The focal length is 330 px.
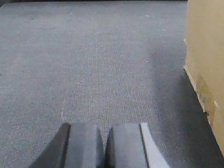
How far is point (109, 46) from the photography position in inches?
25.06

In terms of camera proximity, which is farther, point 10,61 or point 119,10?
point 119,10

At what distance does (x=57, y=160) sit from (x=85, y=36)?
619mm

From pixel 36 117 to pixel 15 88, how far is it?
91 mm

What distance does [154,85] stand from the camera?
1.616 feet

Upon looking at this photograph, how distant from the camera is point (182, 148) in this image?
36.8 cm

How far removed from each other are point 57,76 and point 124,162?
442 mm

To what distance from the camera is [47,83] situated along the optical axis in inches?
19.48

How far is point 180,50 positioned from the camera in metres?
0.616

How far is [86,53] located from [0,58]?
0.155 m

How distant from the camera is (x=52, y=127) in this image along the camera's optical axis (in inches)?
15.55

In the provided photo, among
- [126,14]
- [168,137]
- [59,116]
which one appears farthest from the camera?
[126,14]

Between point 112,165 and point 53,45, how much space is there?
58.0cm

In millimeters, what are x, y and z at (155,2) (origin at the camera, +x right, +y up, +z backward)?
(132, 244, -971)

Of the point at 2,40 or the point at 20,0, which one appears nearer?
the point at 2,40

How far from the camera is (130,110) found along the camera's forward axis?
432 mm

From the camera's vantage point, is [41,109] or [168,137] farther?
[41,109]

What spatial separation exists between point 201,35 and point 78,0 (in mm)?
630

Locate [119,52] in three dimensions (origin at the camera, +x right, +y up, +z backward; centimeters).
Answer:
(1.5, 5.9, -61.1)

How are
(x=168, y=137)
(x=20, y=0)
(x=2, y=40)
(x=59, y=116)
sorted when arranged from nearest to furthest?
(x=168, y=137)
(x=59, y=116)
(x=2, y=40)
(x=20, y=0)

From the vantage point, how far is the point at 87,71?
0.533 meters

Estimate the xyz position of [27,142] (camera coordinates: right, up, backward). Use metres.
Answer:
(-0.093, -0.064, -0.368)

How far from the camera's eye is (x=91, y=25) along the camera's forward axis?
29.96 inches
